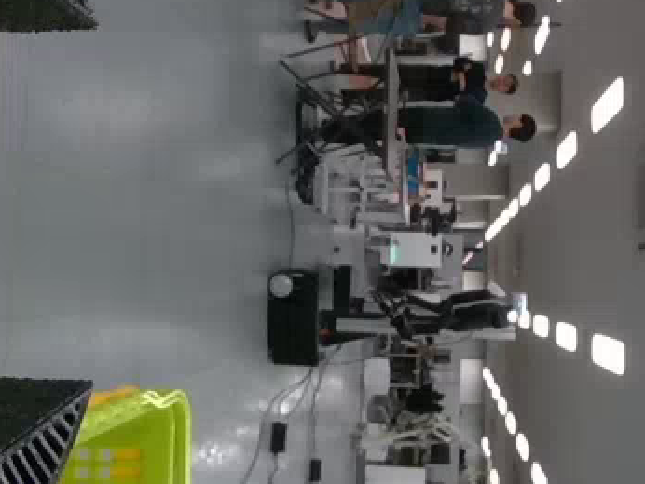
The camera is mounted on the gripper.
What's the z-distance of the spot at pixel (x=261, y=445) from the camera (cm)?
457.4 cm
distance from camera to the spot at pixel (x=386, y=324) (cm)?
467.1 cm
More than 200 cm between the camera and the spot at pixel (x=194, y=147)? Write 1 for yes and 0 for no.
1
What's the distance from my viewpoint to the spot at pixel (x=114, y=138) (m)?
2.472 m
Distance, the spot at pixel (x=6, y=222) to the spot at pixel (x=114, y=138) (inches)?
26.3 in
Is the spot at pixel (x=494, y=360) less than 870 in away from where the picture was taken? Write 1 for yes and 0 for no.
1
